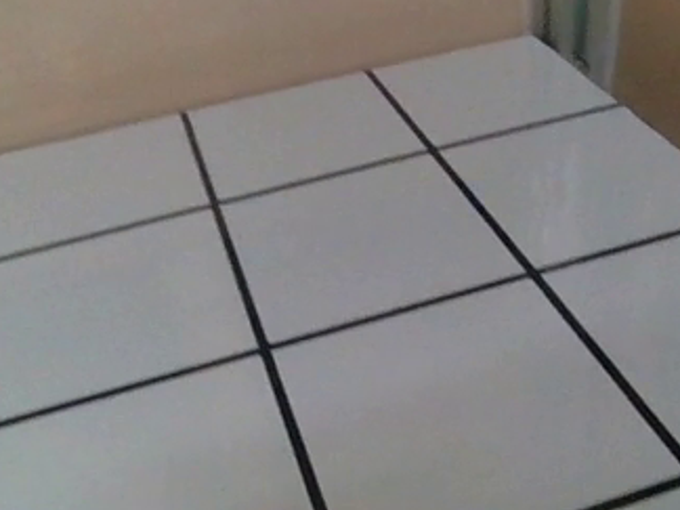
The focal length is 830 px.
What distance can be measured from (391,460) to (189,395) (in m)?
0.072

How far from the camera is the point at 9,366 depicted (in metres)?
0.290

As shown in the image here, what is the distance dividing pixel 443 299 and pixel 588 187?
0.299ft

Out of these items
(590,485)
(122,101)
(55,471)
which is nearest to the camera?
(590,485)

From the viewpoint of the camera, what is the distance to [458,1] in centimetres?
48.8

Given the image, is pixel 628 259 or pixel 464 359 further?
pixel 628 259

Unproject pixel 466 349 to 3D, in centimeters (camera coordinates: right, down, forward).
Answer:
(4.2, 3.1, 27.0)

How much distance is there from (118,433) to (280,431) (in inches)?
2.03

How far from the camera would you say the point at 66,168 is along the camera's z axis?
0.404 metres

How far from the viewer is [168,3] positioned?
44.5cm

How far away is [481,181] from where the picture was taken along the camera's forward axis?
0.353 metres

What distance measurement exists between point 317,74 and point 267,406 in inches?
10.62

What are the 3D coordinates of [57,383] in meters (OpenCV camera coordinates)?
(-0.095, 0.044, 0.280)

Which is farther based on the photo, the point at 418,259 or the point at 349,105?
the point at 349,105

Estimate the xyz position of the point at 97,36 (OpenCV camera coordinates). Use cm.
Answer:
(-12.4, -11.1, 44.2)

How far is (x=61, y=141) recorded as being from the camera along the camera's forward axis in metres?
0.461

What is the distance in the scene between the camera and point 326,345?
0.280 m

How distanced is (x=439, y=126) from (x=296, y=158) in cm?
6.9

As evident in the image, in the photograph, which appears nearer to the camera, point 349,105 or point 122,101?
point 349,105

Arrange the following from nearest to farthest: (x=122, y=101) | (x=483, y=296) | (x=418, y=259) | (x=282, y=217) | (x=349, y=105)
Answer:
(x=483, y=296) < (x=418, y=259) < (x=282, y=217) < (x=349, y=105) < (x=122, y=101)

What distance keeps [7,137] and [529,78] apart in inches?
10.79

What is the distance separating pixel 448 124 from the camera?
0.395 m

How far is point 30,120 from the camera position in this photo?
0.451m
